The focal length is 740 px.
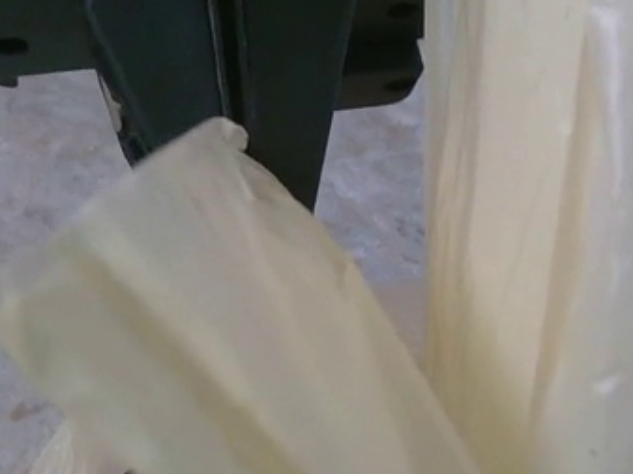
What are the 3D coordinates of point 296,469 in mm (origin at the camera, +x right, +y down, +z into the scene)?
(-2, 24, 77)

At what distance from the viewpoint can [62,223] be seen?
1.781 feet

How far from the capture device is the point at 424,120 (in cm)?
62.2

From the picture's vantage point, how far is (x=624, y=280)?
70 mm

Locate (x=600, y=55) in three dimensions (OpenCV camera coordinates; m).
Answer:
(0.027, -0.018, 0.069)

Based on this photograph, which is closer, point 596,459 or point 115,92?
point 596,459

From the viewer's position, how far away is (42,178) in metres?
0.577

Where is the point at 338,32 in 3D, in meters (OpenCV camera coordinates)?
(0.004, -0.034, 0.119)

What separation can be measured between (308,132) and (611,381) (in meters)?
0.066

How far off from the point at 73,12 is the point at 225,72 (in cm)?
2.9

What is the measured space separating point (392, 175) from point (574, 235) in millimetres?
504

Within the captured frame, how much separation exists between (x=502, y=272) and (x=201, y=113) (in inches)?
2.27

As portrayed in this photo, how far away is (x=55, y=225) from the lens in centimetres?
54.1

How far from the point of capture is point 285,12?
0.384 ft

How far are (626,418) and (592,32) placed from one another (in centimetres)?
3.7

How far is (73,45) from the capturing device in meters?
0.133

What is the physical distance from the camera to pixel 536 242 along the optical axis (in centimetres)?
7.7

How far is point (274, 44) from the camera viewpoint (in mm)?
117

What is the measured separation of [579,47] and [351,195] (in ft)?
1.593
